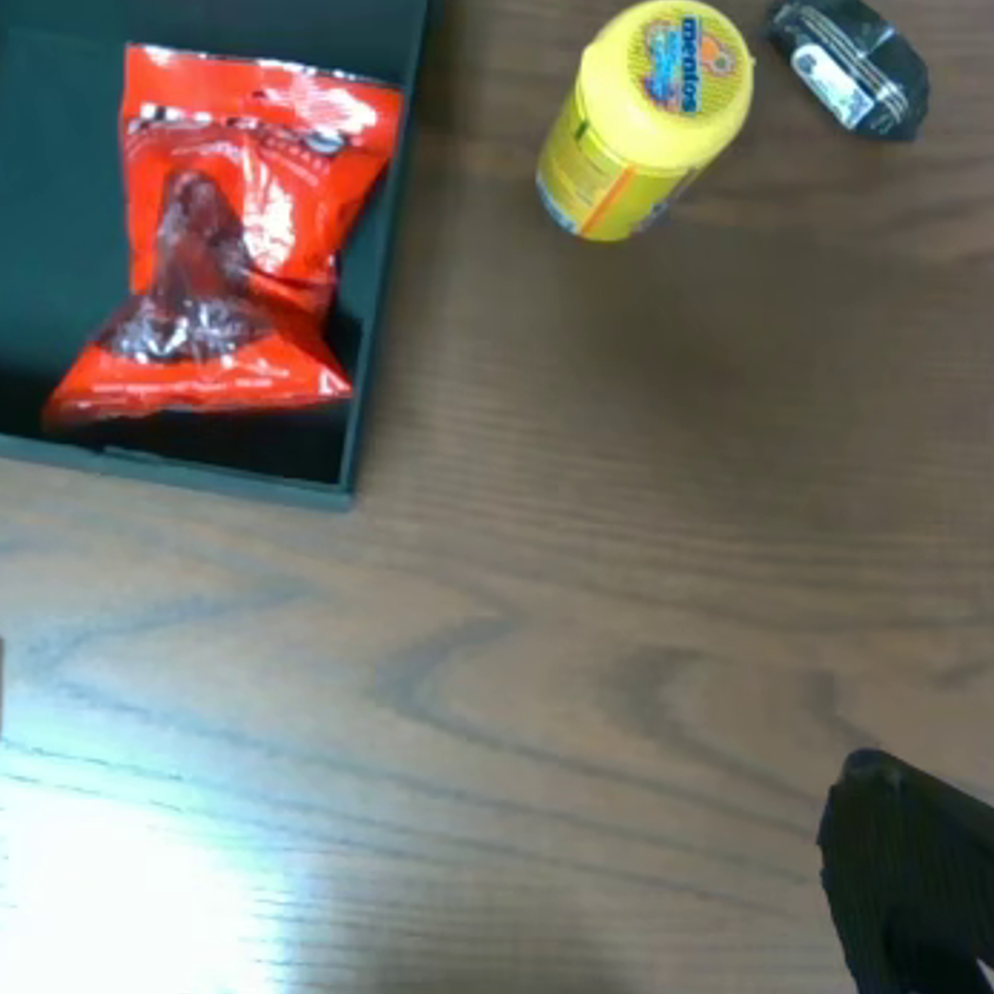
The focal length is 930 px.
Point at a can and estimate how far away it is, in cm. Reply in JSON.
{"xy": [657, 104], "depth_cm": 29.9}
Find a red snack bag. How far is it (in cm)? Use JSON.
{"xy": [256, 136], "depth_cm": 34.3}
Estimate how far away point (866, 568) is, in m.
0.38
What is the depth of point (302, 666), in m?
0.37
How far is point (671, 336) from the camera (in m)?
0.39
